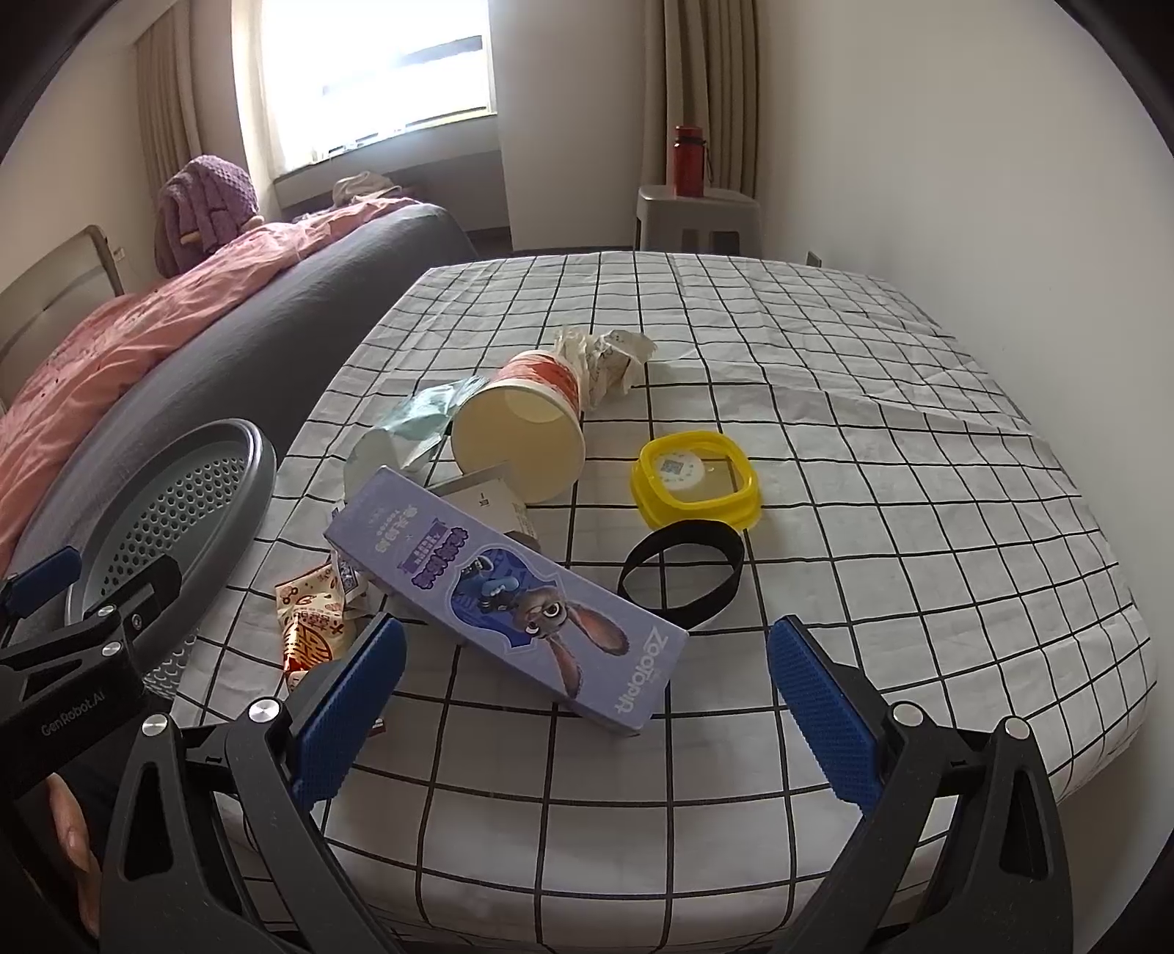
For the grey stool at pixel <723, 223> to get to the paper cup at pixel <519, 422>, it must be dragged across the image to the left.
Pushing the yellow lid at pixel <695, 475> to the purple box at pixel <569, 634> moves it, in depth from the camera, closer
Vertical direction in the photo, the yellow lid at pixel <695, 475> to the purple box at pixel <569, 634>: down.
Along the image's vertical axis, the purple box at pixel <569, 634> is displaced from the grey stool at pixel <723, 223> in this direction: down.
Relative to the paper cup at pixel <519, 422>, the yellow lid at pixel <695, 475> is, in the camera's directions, 9.4 cm right, 2.6 cm down and 2.3 cm forward.
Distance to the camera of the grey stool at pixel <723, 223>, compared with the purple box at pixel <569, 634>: farther.
